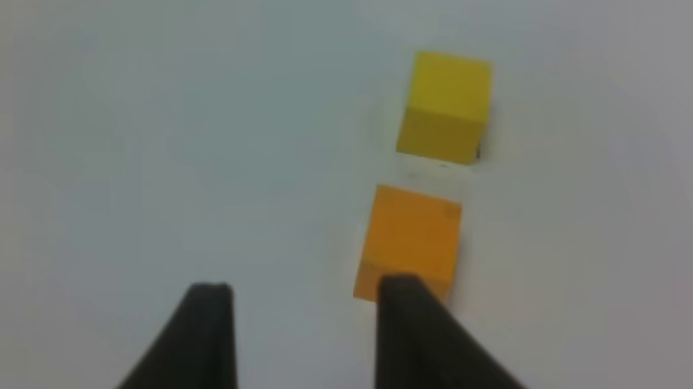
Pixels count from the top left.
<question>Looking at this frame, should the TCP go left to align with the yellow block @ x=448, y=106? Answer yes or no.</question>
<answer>No</answer>
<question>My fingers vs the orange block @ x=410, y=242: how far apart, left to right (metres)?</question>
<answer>Right by 0.061 metres</answer>
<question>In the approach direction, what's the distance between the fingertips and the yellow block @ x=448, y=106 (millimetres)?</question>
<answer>Approx. 277 millimetres</answer>
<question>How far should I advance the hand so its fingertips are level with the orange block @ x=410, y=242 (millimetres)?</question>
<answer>Approx. 211 millimetres</answer>
